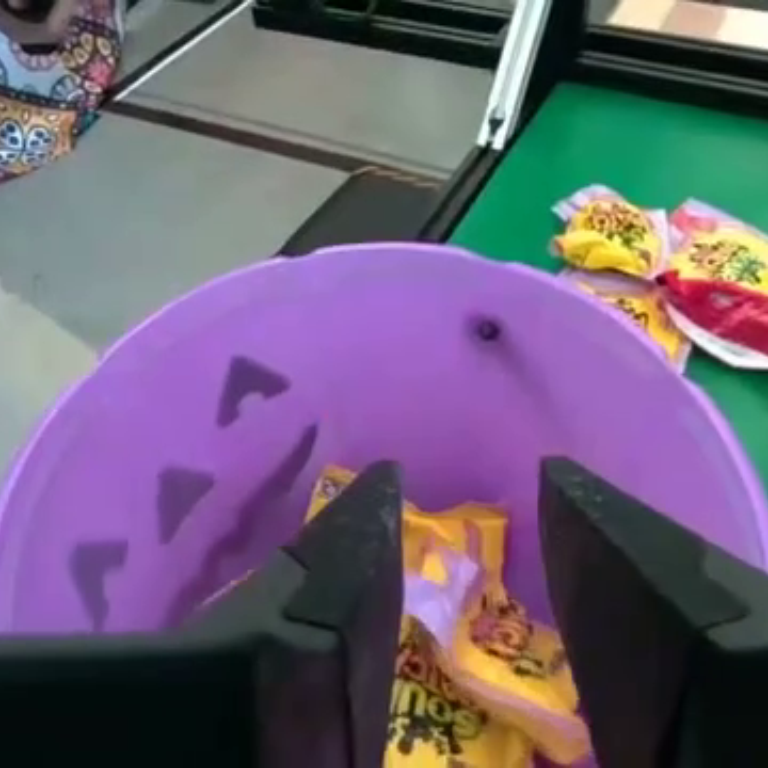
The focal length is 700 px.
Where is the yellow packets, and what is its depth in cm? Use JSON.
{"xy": [453, 638], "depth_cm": 20.5}
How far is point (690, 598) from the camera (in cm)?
6.4
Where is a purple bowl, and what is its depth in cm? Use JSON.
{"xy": [146, 491], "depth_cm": 21.2}
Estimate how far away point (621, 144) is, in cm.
48.0
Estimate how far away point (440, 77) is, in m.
2.152
